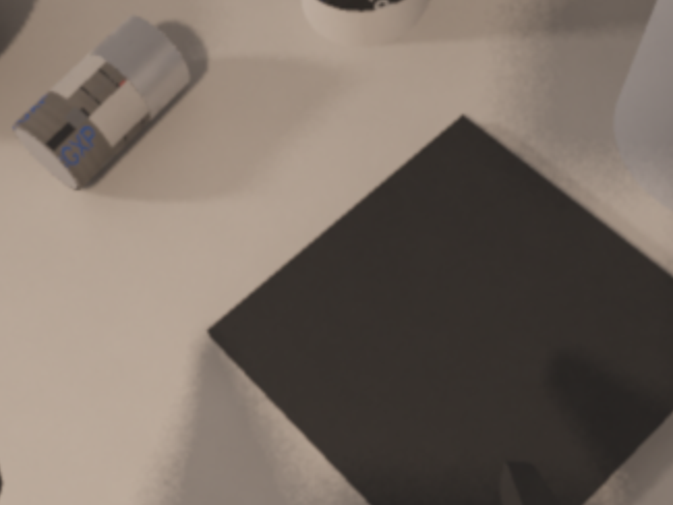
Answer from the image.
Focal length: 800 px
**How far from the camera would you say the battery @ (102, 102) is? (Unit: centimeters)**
I'd estimate 23.7 centimeters.

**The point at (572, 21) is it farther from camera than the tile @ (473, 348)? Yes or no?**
yes

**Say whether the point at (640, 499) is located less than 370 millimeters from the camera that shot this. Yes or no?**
yes

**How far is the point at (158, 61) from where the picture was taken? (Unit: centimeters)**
It's roughly 24.5 centimeters from the lens.

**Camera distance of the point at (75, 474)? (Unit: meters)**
0.207 meters, roughly.

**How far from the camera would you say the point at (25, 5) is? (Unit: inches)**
Depth: 11.4 inches.

